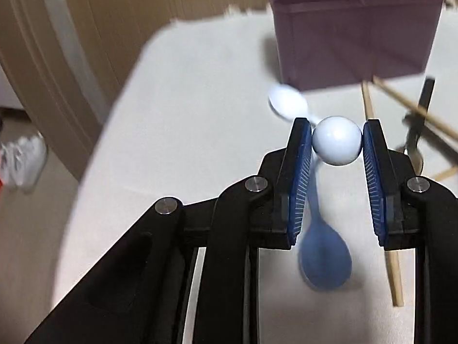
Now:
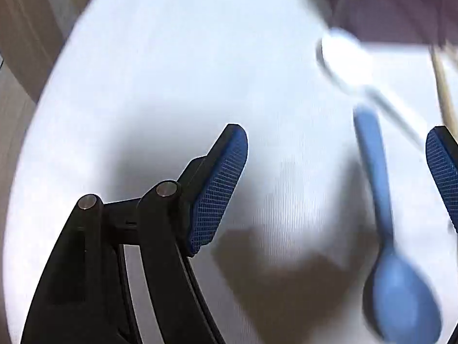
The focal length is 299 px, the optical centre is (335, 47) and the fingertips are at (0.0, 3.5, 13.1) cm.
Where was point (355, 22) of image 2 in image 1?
[294, 78]
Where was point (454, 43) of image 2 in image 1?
[382, 77]
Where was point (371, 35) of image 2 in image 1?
[310, 85]
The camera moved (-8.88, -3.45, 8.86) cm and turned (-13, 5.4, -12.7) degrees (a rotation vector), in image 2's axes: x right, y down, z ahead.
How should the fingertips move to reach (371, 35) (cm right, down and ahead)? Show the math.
Match in image 1: (310, 85)
Lens distortion: small
With the camera's turn undone = (310, 85) rotated by (13, -5.4, 12.7) degrees = (281, 8)
Disparity in x = 281 - 371 = -90 px
Pixels from centre = 281 - 335 = -54 px
Depth = (focal length * move right - pixels from centre * move ahead) / disparity = (299 * (-8.88) - (-54) * 8.86) / (-90) = (-2655.12 - (-478.44)) / (-90) = -2176.68 / (-90) = 24.2 cm
Right of the camera = (x - centre x) * depth / focal length = (371 - 335) * 24.2 / 299 = 2.9 cm
Down from the camera = (y - centre y) * depth / focal length = (35 - 47) * 24.2 / 299 = -1.0 cm
Offset = (right, down, depth) - fingertips = (2.9, -1.0, 24.2) - (0.0, 3.5, 13.1) = (2.9, -4.5, 11.1) cm
Would closing now pinch that exact spot? no
